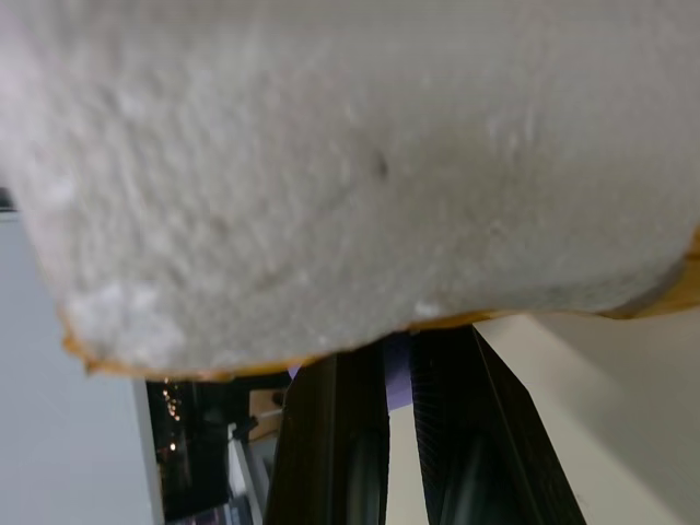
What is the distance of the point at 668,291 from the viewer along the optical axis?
0.067 m

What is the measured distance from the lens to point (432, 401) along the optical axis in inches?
2.61

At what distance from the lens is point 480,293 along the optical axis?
0.061 m

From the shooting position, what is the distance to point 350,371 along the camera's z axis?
0.211 feet

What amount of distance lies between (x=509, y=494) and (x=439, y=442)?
1.2cm

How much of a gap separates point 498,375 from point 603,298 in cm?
2.1

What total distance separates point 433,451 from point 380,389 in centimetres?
1.2

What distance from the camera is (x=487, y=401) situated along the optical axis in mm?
62

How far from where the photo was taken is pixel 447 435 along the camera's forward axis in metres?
0.063

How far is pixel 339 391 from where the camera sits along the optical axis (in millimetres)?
62

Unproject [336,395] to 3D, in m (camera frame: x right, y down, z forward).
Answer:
(-0.002, 0.019, 0.062)

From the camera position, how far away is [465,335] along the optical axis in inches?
2.74

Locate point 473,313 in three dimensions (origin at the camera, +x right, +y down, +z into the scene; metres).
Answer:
(0.018, 0.007, 0.064)

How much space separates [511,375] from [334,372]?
0.093 feet

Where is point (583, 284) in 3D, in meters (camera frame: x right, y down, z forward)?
(0.035, 0.003, 0.064)

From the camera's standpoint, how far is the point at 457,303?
61 millimetres
